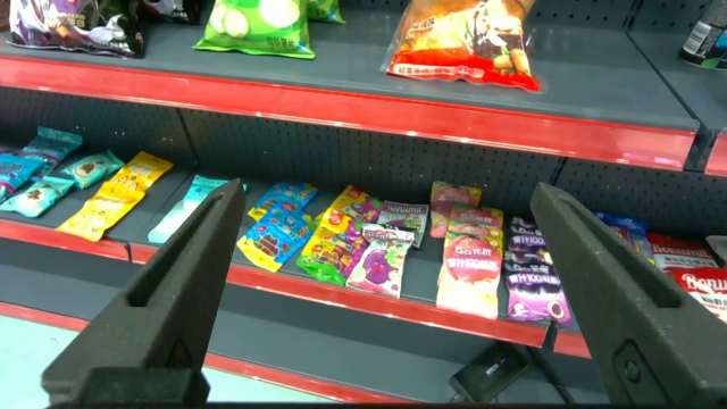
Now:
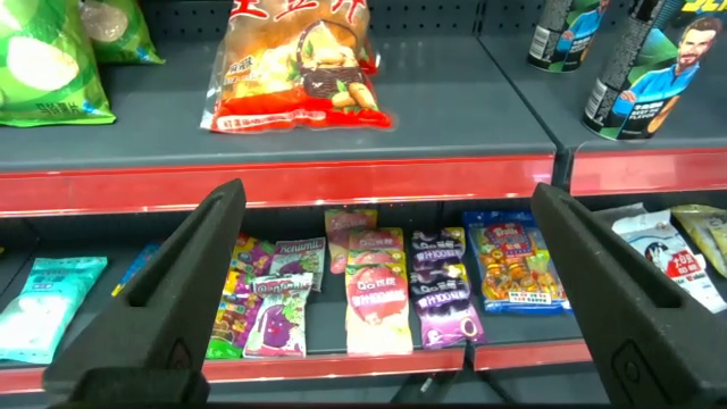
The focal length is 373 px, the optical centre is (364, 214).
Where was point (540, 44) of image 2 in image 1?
[697, 40]
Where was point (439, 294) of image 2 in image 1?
[530, 275]
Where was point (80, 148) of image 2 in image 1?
[292, 72]
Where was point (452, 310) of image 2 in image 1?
[542, 291]
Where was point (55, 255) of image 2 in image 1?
[209, 175]
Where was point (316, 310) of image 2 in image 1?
[413, 263]
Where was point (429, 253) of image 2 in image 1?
[526, 238]
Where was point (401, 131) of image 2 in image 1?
[548, 94]
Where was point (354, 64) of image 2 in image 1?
[520, 32]
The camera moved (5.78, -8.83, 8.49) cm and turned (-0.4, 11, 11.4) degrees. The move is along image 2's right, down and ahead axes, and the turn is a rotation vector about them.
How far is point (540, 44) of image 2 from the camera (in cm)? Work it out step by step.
Match in image 1: (697, 40)
Lens distortion: small
Without the rotation = (697, 40) rotated by (0.4, -11, -11.4) degrees = (553, 10)
Parallax in y = 10 − 44 = -34 px
Pixels from centre = 10 − 214 = -204 px
Depth = (focal length × move down − pixels from centre × move ahead) / parallax = (373 × (-8.83) − (-204) × 8.49) / (-34) = (-3293.59 − (-1731.96)) / (-34) = -1561.63 / (-34) = 45.9 cm
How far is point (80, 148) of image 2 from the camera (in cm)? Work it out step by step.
Match in image 1: (292, 72)
Lens distortion: small
Without the rotation = (292, 72) rotated by (0.4, -11, -11.4) degrees = (184, 85)
Parallax in x = 184 − 80 = 104 px
Pixels from centre = 184 − 364 = -180 px
Depth = (focal length × move right − pixels from centre × move ahead) / parallax = (373 × 5.78 − (-180) × 8.49) / 104 = (2155.94 − (-1528.2)) / 104 = 3684.14 / 104 = 35.4 cm
